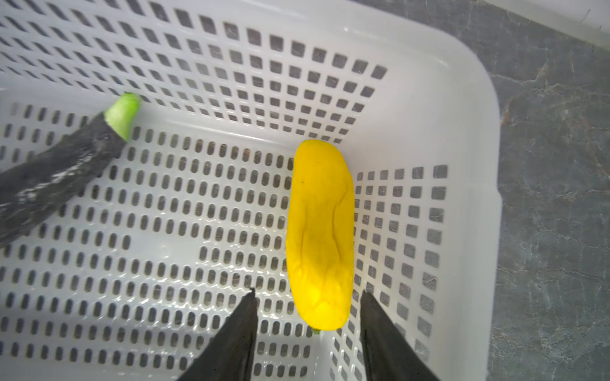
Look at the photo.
<question>Does a rightward nudge carry the white perforated basket at (124,282) away from the centre or toward the centre of the image?</question>
<answer>Toward the centre</answer>
<question>Pushing it toward the image centre, which direction does the white perforated basket at (124,282) go: left or right?</question>
<answer>Right</answer>
